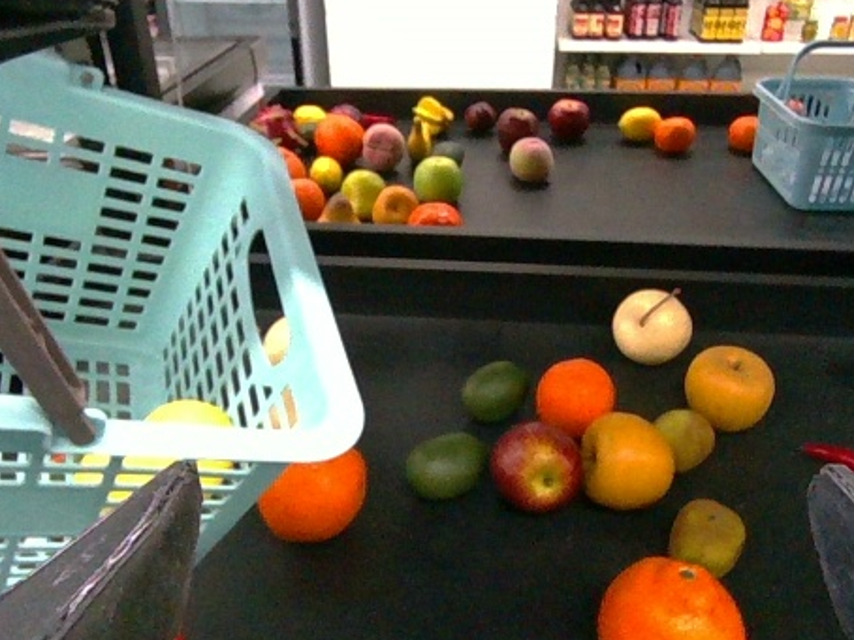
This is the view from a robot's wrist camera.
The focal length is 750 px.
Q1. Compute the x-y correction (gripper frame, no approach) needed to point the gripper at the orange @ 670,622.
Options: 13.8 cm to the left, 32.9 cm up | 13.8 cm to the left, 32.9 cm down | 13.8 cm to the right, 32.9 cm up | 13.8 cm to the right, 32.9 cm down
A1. 13.8 cm to the right, 32.9 cm down

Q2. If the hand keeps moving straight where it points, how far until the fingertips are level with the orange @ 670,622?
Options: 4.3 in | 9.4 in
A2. 9.4 in

